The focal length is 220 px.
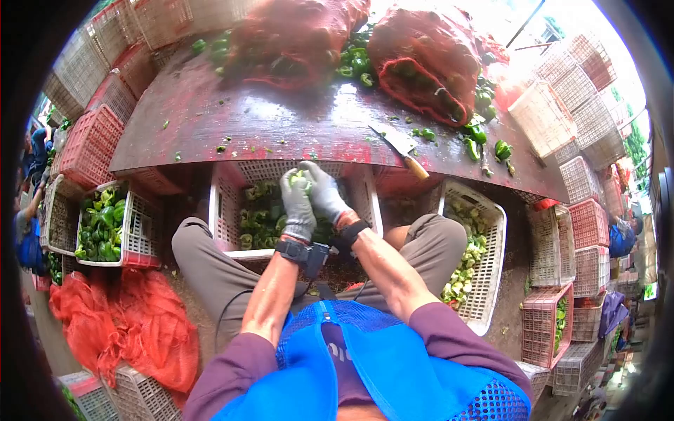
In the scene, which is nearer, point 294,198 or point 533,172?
point 294,198

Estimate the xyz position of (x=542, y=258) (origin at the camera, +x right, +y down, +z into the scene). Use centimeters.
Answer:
(126.1, 21.9, 93.7)

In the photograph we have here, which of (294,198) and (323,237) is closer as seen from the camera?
(294,198)

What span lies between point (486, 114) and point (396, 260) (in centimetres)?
87.2

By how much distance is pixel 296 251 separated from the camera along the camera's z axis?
39.4 centimetres

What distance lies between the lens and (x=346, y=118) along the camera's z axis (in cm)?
62.7

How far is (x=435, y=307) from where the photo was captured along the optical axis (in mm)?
281

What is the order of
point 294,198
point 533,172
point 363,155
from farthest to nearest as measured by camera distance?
point 533,172 → point 363,155 → point 294,198

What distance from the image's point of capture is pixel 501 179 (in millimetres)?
682

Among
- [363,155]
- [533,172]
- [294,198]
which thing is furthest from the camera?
[533,172]

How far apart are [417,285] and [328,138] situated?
1.552 feet

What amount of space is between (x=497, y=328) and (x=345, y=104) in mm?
1336

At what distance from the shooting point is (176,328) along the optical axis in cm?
62.7

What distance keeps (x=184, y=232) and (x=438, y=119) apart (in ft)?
2.833

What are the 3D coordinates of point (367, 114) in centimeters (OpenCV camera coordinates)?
(7.2, -36.1, 64.7)

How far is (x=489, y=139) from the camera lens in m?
0.746

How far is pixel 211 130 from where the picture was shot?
560 millimetres

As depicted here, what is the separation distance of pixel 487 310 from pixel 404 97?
845 millimetres

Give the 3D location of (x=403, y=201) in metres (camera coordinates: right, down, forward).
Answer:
(0.256, -0.101, 0.930)

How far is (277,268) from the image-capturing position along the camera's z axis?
374 millimetres

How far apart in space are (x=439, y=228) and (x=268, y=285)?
41.0 cm

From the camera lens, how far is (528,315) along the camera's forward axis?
2.887 ft
